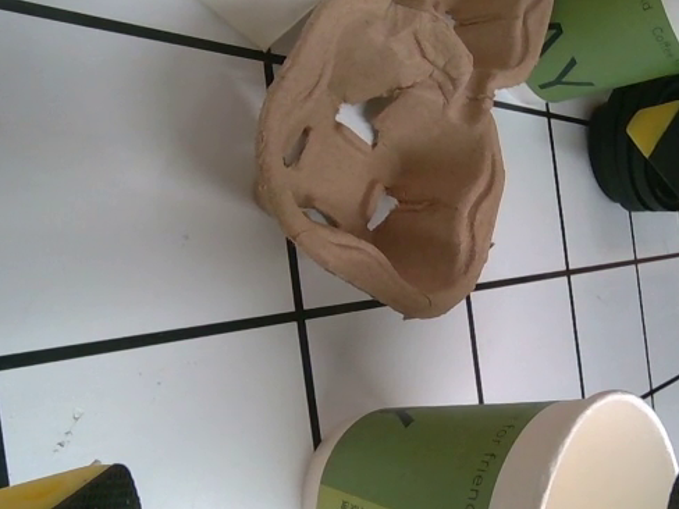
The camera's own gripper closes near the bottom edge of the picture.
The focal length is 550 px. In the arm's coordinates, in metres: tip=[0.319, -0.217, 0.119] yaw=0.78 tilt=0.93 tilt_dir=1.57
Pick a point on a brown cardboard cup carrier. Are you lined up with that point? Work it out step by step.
Brown cardboard cup carrier: at (420, 49)
Where the gripper would land if lowered vertically: (159, 436)
Offset right in the picture ≈ 0.074 m
Offset up in the picture ≈ 0.145 m
Picture right, in the arm's axes = (cos(yaw), sin(yaw)) = (cos(0.78), sin(0.78)) = (0.711, 0.703)
Picture up, in the arm's axes = (-sin(yaw), cos(yaw)) = (-0.703, 0.711)
Move = offset right × picture right + offset up × picture up = 0.074 × (0.711, 0.703) + 0.145 × (-0.703, 0.711) = (-0.049, 0.155) m
Goal = tip + move = (0.319, -0.217) + (-0.049, 0.155) = (0.270, -0.062) m
Distance to move = √((-0.049)² + 0.155²) = 0.163 m
Lined up (within 0.02 m)? 0.163 ≥ 0.02, so no
